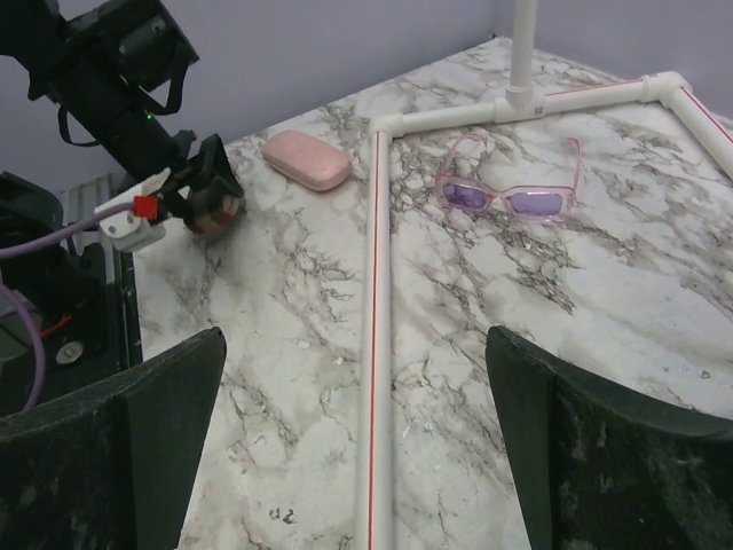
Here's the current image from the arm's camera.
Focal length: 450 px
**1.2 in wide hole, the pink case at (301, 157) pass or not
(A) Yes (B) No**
B

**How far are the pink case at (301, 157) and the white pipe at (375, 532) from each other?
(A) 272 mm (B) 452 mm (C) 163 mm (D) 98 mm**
B

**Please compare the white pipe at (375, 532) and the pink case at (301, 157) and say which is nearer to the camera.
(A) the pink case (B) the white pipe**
B

